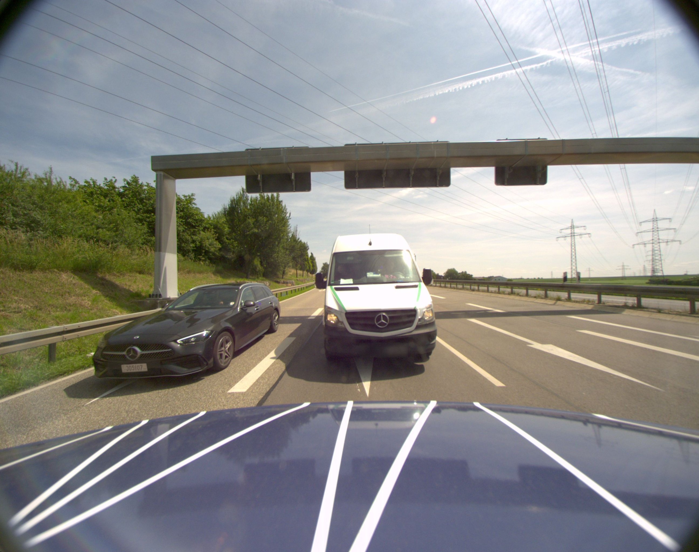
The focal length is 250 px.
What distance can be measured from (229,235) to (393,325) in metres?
20.7

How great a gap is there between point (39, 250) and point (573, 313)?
61.8 ft

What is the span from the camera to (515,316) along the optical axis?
9.09 metres

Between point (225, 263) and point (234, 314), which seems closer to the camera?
point (234, 314)

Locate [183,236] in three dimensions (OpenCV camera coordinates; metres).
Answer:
(-11.44, -2.87, 16.80)

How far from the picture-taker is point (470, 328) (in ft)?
24.7

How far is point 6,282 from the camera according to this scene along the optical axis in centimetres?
707

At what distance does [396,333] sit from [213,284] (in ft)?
53.1

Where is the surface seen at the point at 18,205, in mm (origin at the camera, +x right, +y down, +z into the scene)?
(-12021, -2645, 8875)

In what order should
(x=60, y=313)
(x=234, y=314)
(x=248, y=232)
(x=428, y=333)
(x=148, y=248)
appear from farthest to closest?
(x=248, y=232), (x=148, y=248), (x=60, y=313), (x=234, y=314), (x=428, y=333)

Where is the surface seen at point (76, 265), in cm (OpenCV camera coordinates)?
(-1040, -49, 929)

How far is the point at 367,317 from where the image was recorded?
12.3 ft

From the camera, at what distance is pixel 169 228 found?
10.4m

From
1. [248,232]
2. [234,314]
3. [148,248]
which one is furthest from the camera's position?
[248,232]

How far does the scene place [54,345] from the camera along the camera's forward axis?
4.67 meters

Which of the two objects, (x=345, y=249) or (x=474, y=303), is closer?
(x=345, y=249)

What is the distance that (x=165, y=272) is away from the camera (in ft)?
33.4

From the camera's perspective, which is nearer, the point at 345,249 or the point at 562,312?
the point at 345,249

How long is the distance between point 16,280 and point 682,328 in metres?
18.8

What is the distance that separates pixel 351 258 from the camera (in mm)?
5185

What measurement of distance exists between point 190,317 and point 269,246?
19.0m

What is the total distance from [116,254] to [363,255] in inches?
476

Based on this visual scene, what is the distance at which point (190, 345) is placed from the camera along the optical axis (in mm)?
3708
